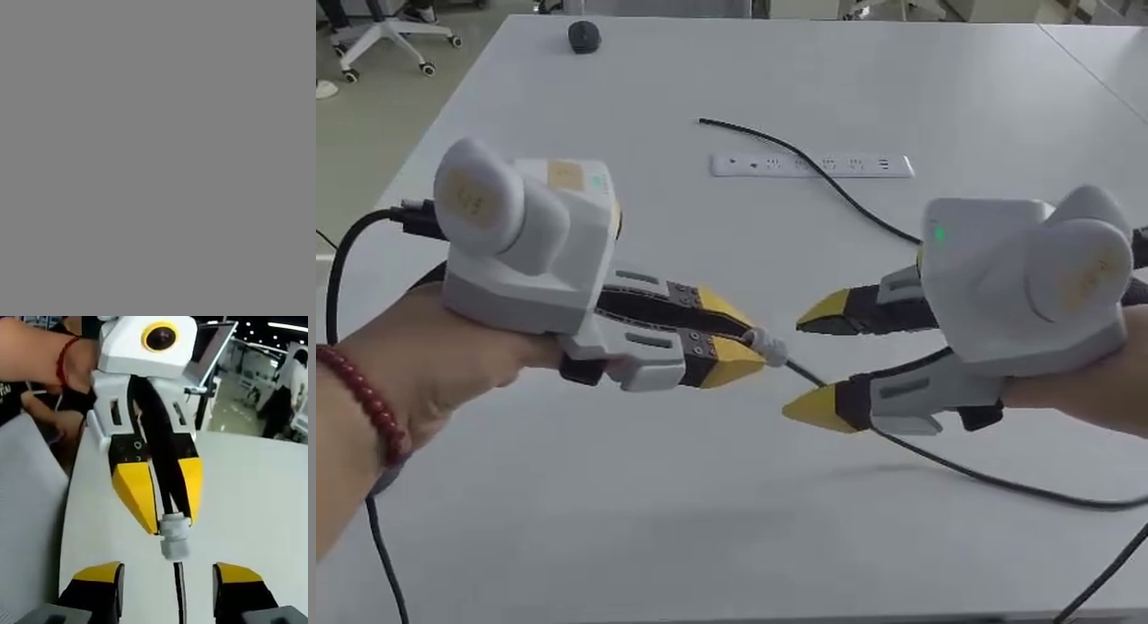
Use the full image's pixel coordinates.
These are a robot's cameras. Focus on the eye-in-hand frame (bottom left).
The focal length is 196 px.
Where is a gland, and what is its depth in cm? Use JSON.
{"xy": [173, 539], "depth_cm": 11.9}
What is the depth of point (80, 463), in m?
0.42
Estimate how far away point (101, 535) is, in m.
0.29
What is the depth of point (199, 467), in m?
0.15
